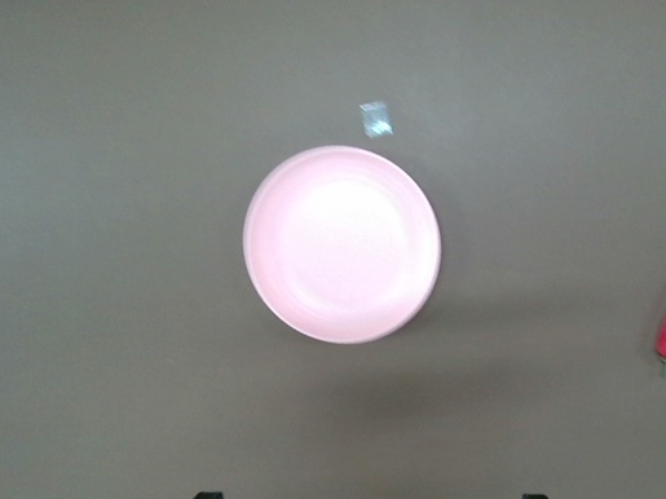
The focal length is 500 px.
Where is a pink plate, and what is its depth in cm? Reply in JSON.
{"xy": [340, 226], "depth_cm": 52.4}
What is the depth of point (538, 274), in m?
0.532
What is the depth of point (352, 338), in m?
0.531
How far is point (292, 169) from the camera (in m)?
0.493
